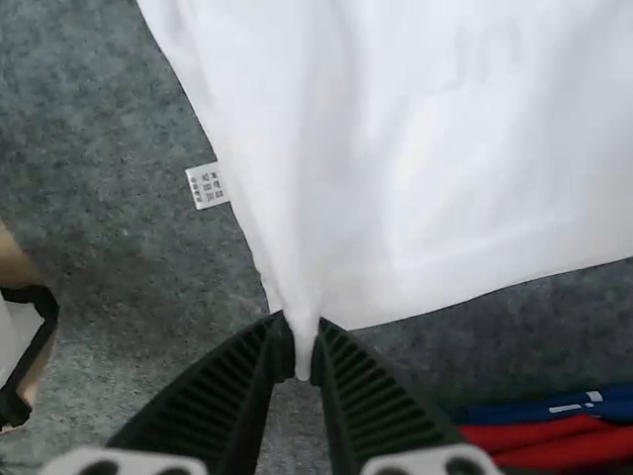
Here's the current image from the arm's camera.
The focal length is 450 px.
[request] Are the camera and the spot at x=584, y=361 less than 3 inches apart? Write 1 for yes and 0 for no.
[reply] 0
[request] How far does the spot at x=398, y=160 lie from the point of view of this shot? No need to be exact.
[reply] 6 inches.
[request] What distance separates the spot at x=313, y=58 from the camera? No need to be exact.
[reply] 5 inches.
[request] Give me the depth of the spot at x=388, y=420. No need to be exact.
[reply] 3 inches.
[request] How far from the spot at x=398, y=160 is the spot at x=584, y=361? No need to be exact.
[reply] 5 inches.
